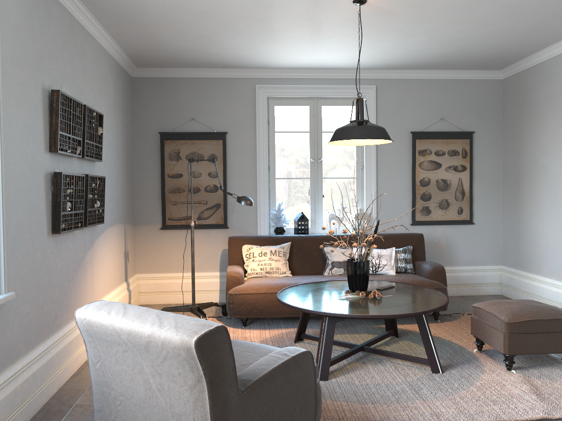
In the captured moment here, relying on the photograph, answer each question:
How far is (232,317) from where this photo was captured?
193 inches

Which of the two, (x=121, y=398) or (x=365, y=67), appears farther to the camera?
(x=365, y=67)

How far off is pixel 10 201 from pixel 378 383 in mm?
2508

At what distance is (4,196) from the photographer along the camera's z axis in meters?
2.53

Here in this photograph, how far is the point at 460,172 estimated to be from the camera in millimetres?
5923

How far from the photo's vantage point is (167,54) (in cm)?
506

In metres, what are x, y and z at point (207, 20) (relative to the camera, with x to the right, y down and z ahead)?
(-0.61, -1.57, 4.08)

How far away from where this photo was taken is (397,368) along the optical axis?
3.50 meters

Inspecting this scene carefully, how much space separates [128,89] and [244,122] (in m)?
1.35

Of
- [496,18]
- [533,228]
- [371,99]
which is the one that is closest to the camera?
[496,18]

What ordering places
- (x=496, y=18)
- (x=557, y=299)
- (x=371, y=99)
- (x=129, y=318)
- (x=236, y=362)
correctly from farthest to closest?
1. (x=371, y=99)
2. (x=557, y=299)
3. (x=496, y=18)
4. (x=236, y=362)
5. (x=129, y=318)

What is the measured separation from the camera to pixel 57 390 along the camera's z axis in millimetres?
3197

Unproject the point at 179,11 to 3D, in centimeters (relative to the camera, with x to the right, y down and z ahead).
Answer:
(-81, -156, 388)

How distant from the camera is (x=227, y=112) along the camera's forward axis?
5733mm

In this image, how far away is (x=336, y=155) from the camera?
5.89 meters

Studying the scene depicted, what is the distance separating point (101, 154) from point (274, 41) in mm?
1935

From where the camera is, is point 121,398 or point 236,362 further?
point 236,362

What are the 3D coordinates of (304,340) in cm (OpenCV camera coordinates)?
(20, 115, 418)

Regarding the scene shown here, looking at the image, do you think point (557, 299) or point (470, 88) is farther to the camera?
point (470, 88)

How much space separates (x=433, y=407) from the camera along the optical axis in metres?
2.87

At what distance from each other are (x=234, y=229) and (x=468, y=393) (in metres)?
3.36

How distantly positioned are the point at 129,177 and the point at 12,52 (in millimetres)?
2806

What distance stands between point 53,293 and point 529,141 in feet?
16.4
